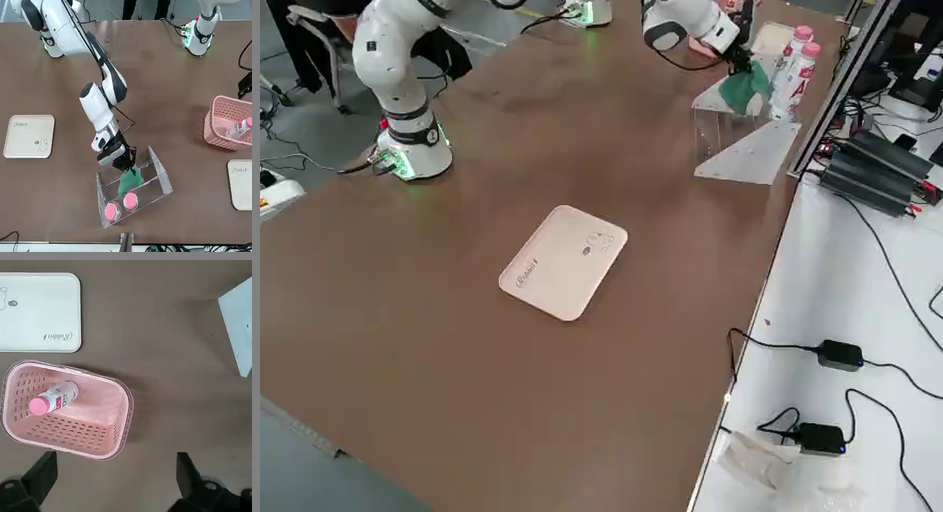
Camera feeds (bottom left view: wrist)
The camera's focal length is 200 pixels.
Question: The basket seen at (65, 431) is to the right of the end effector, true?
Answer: No

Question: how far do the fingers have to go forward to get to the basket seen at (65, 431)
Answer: Approx. 15.5 inches.

